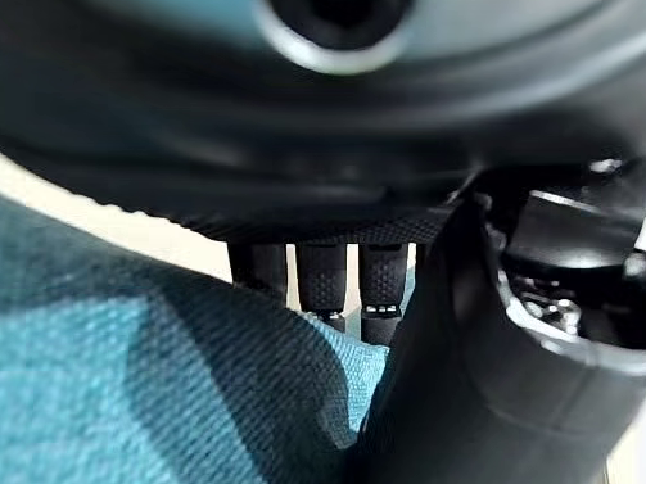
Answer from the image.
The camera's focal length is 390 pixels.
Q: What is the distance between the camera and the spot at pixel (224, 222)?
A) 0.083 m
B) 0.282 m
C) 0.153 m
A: A
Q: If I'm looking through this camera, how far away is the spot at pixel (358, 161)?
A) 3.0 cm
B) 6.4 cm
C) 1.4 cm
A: B
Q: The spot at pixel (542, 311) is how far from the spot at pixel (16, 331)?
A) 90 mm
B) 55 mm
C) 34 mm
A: A
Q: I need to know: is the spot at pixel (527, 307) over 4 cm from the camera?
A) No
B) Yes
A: B
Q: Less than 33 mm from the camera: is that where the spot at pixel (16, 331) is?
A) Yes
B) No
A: B
